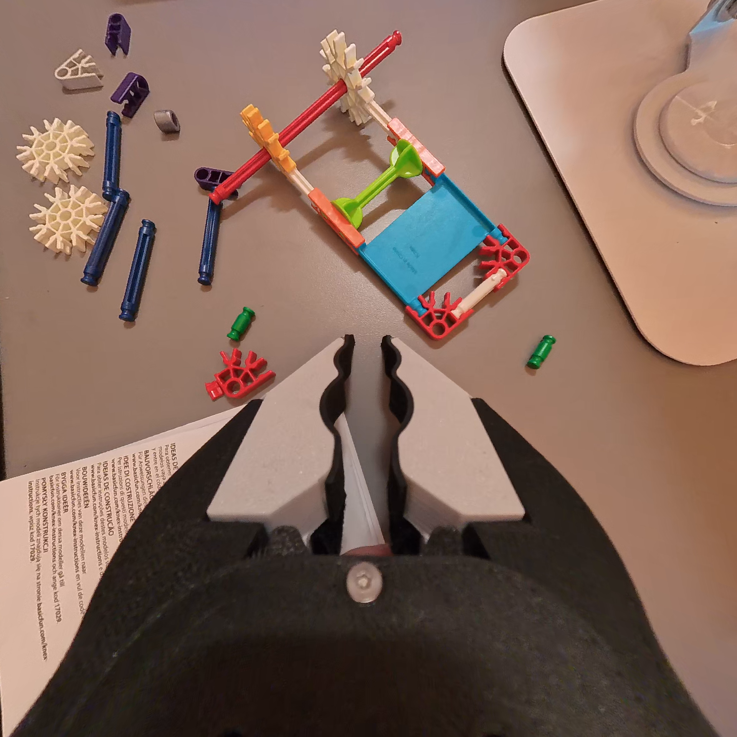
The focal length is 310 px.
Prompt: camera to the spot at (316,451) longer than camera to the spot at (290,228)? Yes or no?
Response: no

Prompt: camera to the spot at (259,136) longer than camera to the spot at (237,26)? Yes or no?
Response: no

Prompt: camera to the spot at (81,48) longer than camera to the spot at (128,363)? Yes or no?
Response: yes

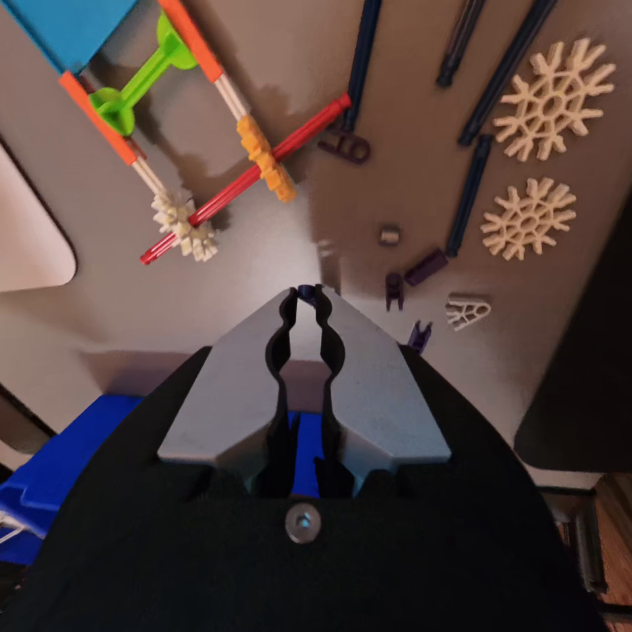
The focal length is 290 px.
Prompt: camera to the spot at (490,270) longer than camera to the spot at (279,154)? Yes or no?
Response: yes

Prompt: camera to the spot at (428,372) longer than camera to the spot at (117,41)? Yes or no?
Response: no

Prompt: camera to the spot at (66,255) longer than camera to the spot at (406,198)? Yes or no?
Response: yes

